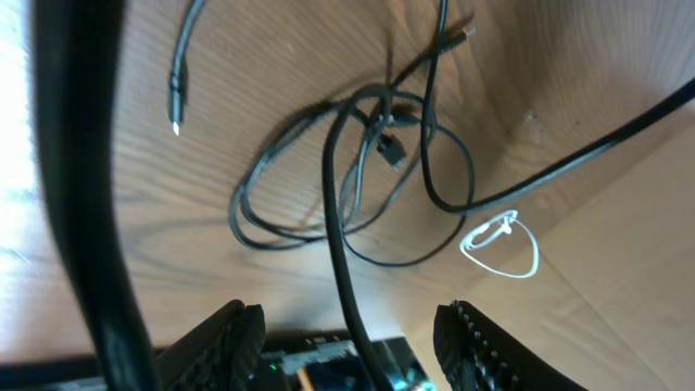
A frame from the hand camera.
the surface at 489,212 depth (from camera) ... 52.8 centimetres
camera range to the surface at 211,183 ... 23.5 centimetres
the surface at 365,87 z-depth ... 23.7 centimetres
